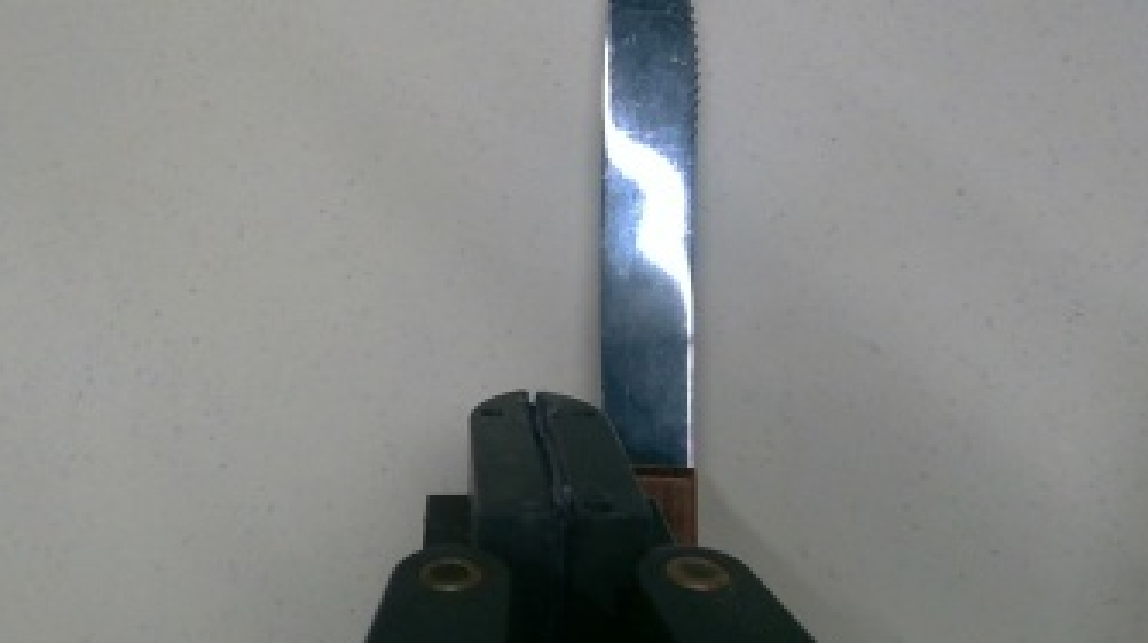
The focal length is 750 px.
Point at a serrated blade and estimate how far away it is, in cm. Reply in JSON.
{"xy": [647, 221], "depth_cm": 11.9}
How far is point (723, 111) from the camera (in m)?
0.121
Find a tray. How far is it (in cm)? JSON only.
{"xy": [173, 259], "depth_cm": 12.9}
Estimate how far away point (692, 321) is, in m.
0.115
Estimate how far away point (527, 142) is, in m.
0.125
